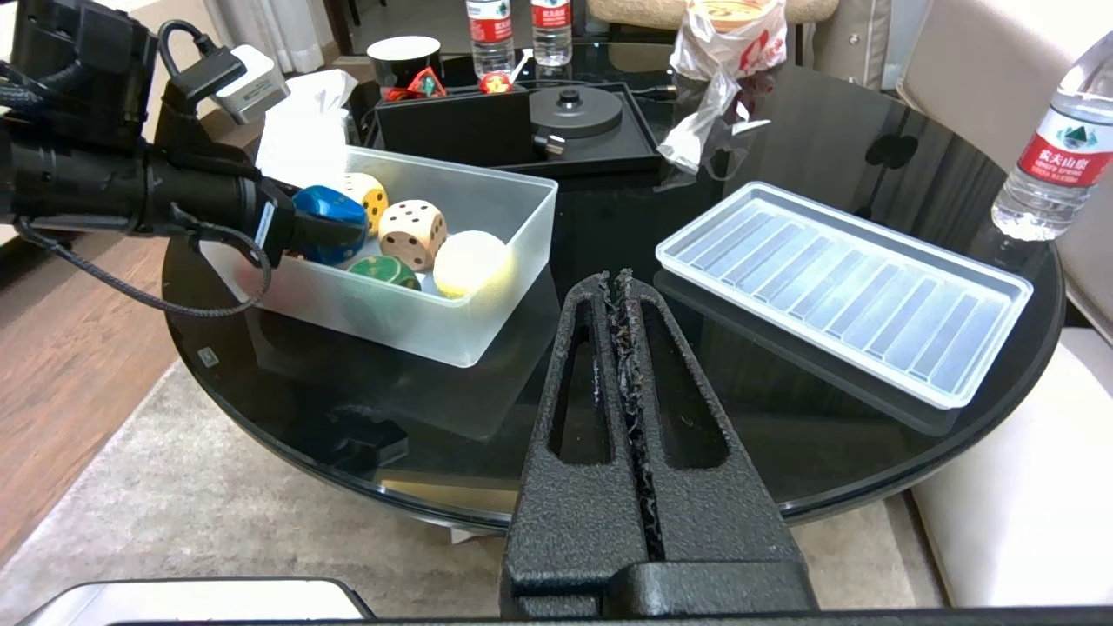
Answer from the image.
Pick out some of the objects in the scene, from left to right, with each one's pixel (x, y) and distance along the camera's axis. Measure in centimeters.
crumpled plastic bag: [303, 140], 63.7 cm
wooden die: [365, 189], 53.2 cm
black cup: [396, 62], 67.1 cm
wooden die: [413, 232], 48.5 cm
pale yellow ball: [466, 262], 43.6 cm
translucent plastic bin: [518, 209], 50.4 cm
crumpled plastic bag: [721, 114], 71.9 cm
clear plastic tray: [929, 322], 45.6 cm
beige chair: [1024, 516], 64.0 cm
plastic water bottle: [1069, 152], 48.4 cm

